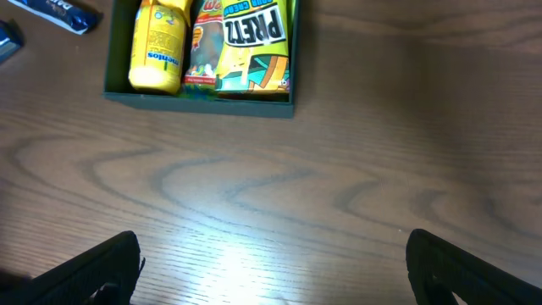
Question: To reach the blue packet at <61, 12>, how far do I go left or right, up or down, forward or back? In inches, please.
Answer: left by 10.5 inches, up by 3.5 inches, forward by 12.4 inches

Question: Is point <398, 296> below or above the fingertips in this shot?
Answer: below

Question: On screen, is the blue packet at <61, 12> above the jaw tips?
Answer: yes

